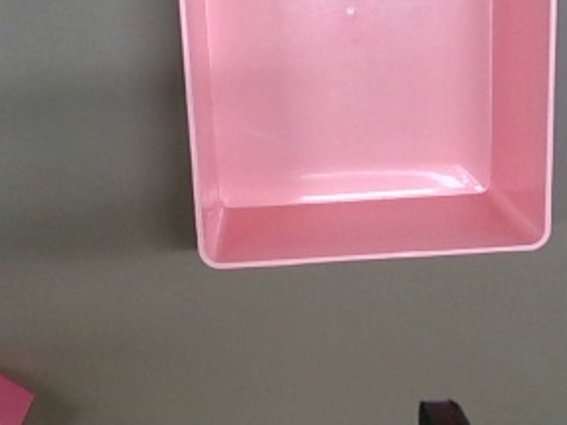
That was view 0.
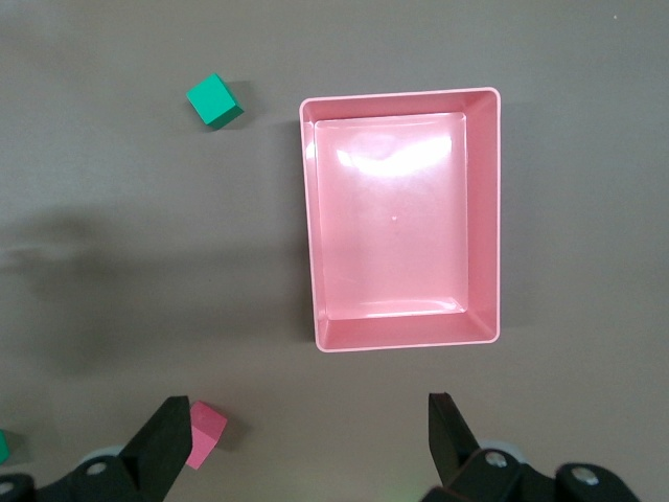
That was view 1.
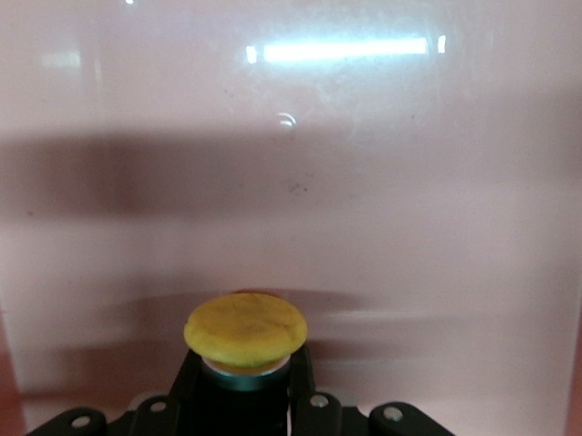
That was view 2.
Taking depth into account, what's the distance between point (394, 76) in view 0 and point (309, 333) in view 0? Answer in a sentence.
Point (309, 333) in view 0 lies at a distance from point (394, 76) in view 0 of about 8.9 in.
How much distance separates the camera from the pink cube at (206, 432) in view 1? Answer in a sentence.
The camera is separated from the pink cube at (206, 432) in view 1 by 23.8 in.
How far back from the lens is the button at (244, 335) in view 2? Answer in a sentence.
Seen from the camera, the button at (244, 335) in view 2 lies at a depth of 5.0 in.
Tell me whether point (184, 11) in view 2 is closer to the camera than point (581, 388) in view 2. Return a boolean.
true
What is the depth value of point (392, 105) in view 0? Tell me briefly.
The depth of point (392, 105) in view 0 is 23.5 in.
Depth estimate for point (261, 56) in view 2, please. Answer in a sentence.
The camera sees point (261, 56) in view 2 at a depth of 5.3 in.
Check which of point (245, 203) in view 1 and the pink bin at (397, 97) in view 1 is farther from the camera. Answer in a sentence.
Of point (245, 203) in view 1 and the pink bin at (397, 97) in view 1, the one with the larger depth is point (245, 203) in view 1.
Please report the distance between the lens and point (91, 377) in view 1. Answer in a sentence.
The camera is separated from point (91, 377) in view 1 by 25.5 in.
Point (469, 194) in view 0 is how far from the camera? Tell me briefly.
Point (469, 194) in view 0 is at a depth of 24.4 in.
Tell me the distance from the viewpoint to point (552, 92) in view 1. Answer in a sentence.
Relative to the camera, point (552, 92) in view 1 sits at a depth of 22.3 in.
